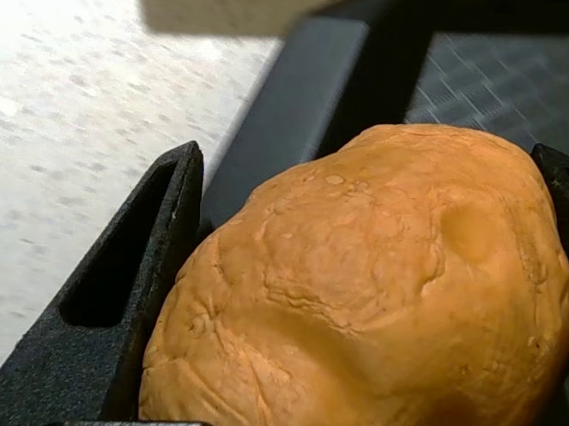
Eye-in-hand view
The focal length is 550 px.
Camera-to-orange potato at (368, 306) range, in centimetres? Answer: 7 cm
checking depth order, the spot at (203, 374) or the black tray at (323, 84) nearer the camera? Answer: the spot at (203, 374)
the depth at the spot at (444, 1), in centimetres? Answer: 21 cm
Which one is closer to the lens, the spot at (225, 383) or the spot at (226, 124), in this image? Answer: the spot at (225, 383)
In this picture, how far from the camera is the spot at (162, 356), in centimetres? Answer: 8 cm
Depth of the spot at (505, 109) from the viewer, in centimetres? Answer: 18 cm
